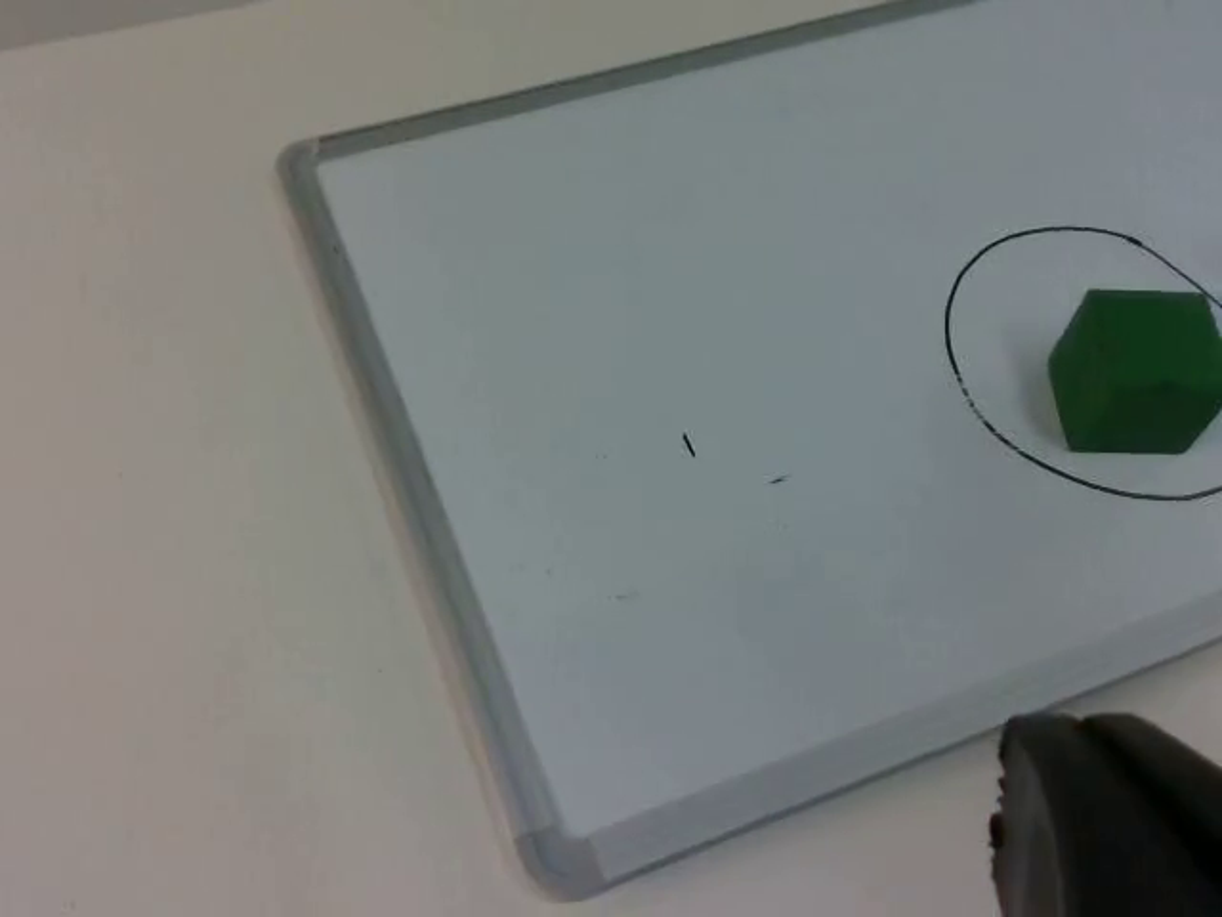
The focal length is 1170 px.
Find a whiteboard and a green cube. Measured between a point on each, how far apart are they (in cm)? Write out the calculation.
Whiteboard: at (749, 572), depth ≈ 45.7 cm
Green cube: at (1135, 367), depth ≈ 45.8 cm
Offset across the image ≈ 16.9 cm
Depth offset = 45.8 − 45.7 = 0.1 cm
Straight-line distance = √(offset across the image² + depth offset²) = √(16.9² + 0.1²) = 16.9 cm
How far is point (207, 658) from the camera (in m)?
0.431
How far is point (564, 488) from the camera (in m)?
0.475
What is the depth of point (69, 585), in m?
0.445
